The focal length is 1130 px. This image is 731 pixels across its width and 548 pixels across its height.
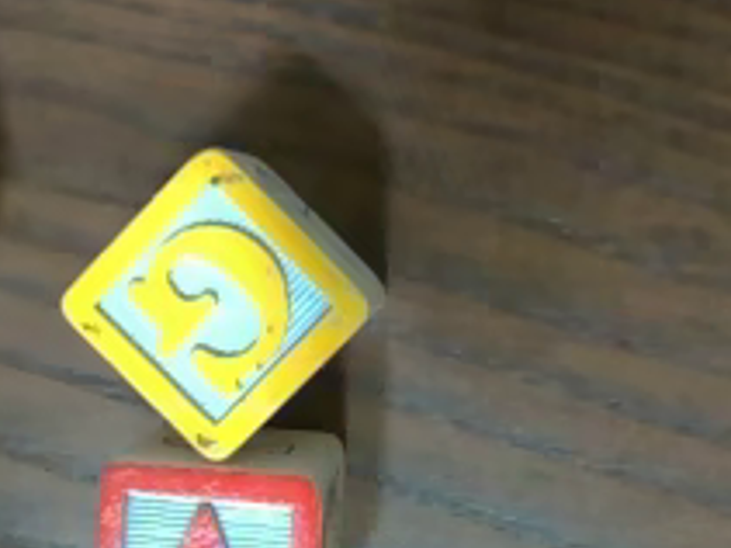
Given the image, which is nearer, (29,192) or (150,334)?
(150,334)

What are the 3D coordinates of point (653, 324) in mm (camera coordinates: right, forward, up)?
(44, 171, -8)

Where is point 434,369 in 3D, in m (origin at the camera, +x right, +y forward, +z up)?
(0.011, 0.174, -0.015)

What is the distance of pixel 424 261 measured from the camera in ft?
0.569

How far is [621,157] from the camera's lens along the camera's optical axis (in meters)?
0.170

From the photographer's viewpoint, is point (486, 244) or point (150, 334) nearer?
point (150, 334)

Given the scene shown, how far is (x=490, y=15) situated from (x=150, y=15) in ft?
0.168

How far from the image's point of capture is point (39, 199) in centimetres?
17.8

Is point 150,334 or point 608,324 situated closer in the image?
point 150,334

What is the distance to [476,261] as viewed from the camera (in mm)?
173

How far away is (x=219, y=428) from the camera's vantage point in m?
0.147

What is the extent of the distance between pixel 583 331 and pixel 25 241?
0.289 feet

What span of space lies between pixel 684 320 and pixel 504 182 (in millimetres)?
35

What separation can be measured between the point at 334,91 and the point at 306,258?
0.039 meters

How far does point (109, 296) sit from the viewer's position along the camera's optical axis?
147 millimetres

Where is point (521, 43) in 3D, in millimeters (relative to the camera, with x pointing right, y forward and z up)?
(23, 171, 34)

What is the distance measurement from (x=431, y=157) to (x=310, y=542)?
61mm

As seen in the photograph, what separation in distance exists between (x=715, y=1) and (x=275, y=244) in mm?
76

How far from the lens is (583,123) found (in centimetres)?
17.1

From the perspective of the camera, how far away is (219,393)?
0.146 metres

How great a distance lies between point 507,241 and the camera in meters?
0.172
